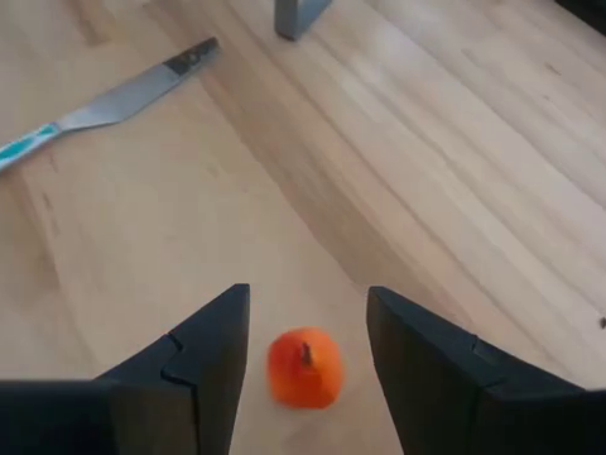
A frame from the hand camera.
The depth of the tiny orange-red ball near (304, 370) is fourteen centimetres.
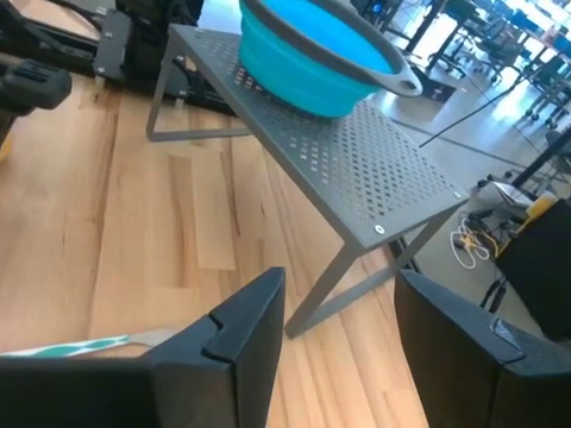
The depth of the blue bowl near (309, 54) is thirty-three centimetres.
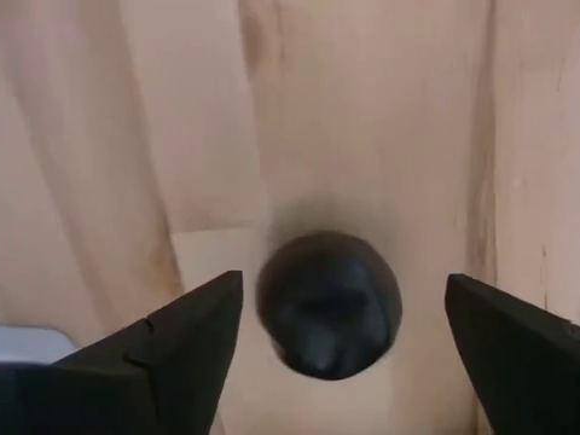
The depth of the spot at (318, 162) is sixteen centimetres.
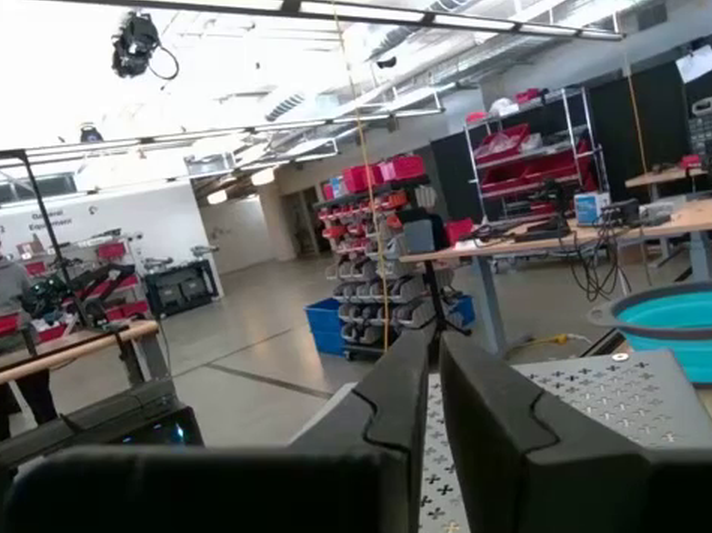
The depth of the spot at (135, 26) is three hundred forty-six centimetres.
